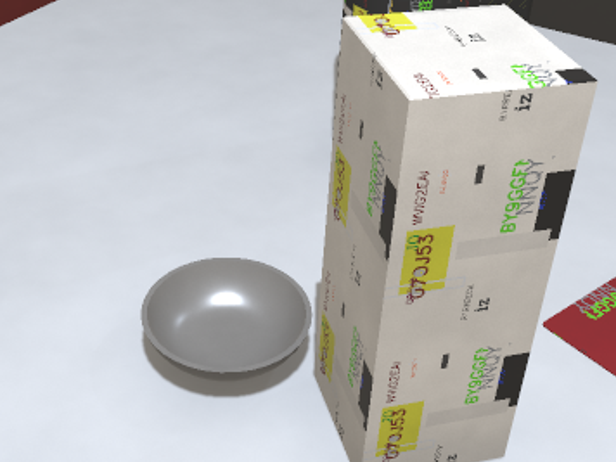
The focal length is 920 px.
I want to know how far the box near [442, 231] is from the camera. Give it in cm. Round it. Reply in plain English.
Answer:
I'd estimate 35 centimeters.
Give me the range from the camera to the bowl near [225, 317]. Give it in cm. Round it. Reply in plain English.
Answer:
The depth is 50 centimeters.
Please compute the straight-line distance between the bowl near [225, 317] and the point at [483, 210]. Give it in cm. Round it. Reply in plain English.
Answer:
About 20 centimeters.
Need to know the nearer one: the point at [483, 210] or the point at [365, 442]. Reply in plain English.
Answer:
The point at [483, 210].
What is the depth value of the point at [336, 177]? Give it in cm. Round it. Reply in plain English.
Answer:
Depth: 40 centimeters.
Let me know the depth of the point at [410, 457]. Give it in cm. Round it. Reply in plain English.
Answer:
It's about 42 centimeters away.
